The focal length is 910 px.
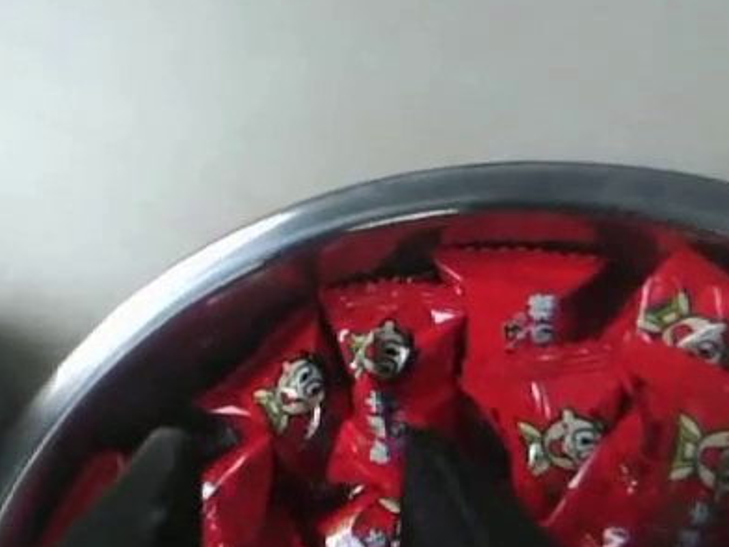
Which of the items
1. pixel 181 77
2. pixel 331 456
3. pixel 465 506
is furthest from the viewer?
pixel 181 77

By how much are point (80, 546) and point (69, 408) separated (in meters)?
0.088

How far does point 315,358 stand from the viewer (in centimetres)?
17.4

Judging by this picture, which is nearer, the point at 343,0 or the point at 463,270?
the point at 463,270

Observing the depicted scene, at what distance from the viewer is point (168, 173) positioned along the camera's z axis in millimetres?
203

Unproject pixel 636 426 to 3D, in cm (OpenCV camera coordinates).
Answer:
(4.4, 2.5, 15.3)

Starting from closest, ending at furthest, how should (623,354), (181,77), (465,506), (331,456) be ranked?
(465,506) < (623,354) < (331,456) < (181,77)

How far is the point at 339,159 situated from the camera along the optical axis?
193 mm

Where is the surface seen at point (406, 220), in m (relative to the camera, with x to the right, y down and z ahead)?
(0.007, -0.009, 0.154)

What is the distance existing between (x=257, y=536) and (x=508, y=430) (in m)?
0.051

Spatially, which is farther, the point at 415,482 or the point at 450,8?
the point at 450,8

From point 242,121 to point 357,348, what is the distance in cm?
6.3

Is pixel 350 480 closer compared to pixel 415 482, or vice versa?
pixel 415 482

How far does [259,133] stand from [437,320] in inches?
2.48

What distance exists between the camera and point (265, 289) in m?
0.166

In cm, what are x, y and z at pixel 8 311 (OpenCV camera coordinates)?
(-8.4, 0.9, 21.3)

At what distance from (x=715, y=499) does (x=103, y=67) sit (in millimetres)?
152

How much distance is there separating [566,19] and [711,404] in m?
0.079

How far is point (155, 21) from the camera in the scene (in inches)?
7.99

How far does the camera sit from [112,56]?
206mm

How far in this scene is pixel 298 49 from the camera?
0.195m

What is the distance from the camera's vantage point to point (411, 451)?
11.0 centimetres

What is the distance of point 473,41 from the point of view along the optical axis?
0.186 m
